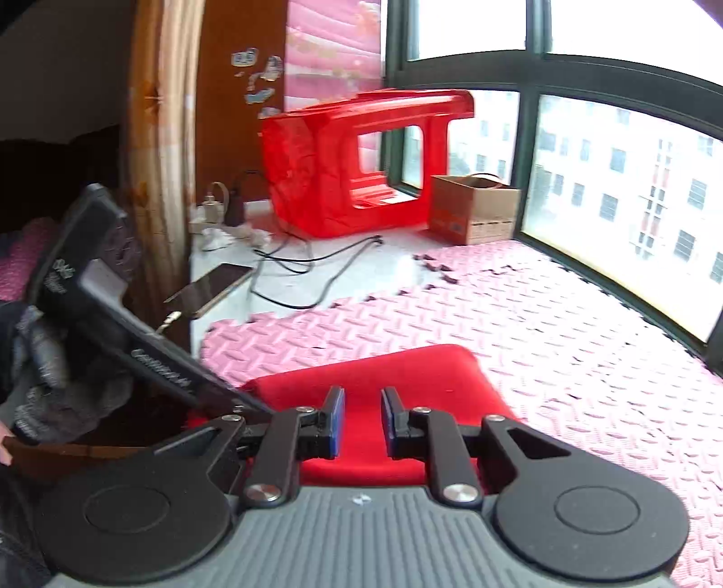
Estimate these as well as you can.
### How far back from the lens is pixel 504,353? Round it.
39 cm

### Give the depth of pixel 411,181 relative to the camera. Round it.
120 cm

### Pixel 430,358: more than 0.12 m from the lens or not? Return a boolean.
true

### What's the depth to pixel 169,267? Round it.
69 cm

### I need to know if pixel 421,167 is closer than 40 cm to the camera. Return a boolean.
false

